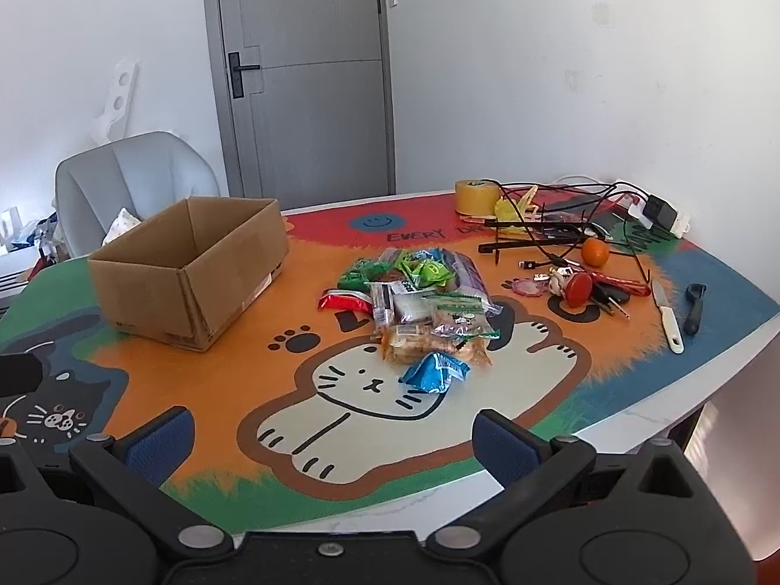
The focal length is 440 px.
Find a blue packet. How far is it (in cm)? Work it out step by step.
Pixel: (436, 370)
Opposite edges: (427, 392), (442, 353)
Size in the image = √((442 − 427)² + (392 − 353)²) = 42 px
True size ≈ 3.6 cm
Depth = focal length × true size / size in the image = 440 × 3.6 / 42 = 37.7 cm
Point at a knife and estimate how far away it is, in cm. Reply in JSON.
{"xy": [670, 323], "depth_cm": 40.3}
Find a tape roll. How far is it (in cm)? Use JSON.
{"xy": [475, 199], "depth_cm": 71.1}
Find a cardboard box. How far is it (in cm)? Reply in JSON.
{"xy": [173, 281], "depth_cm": 39.8}
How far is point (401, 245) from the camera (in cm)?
63.9
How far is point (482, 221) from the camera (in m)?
0.702
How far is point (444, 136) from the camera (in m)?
1.611
